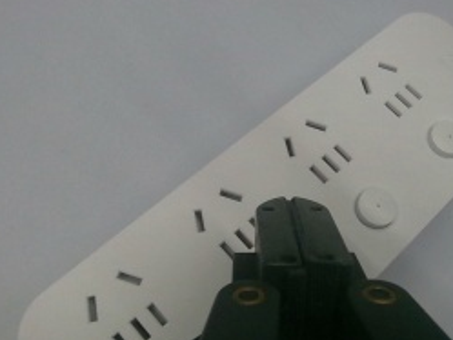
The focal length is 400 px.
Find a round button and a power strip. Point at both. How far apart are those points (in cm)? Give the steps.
Round button: pixel (375, 202), depth ≈ 13.5 cm
Power strip: pixel (375, 146), depth ≈ 14.3 cm
Gap across the image ≈ 2.1 cm
Depth gap = 14.3 - 13.5 = 0.8 cm
Total distance = sqrt(gap across the image^2 + depth gap^2) = sqrt(2.1^2 + 0.8^2) = 2.2 cm
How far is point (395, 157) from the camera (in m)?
0.143
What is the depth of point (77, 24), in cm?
18.6
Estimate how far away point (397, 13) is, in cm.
20.6
